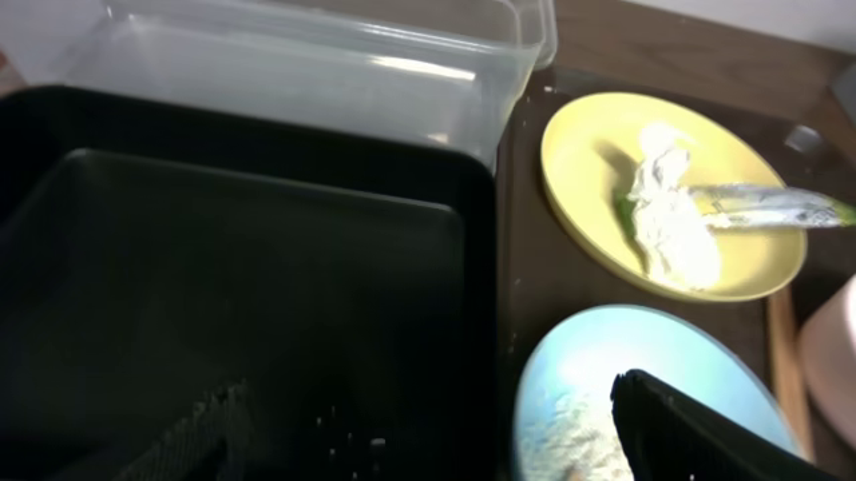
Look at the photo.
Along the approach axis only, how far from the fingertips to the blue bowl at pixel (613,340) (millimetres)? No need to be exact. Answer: 111 millimetres.
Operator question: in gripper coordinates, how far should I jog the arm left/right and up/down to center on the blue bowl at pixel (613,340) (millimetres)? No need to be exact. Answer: Right: 96 millimetres, down: 74 millimetres.
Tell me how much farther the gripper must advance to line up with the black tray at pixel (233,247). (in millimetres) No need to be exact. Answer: 145 millimetres.
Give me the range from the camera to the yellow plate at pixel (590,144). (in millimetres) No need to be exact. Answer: 333 millimetres.
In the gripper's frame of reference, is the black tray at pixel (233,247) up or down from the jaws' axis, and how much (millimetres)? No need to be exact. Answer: Down: 38 millimetres.
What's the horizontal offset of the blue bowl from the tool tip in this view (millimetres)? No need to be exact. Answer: Right: 96 millimetres.
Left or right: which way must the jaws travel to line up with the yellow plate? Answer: Right.
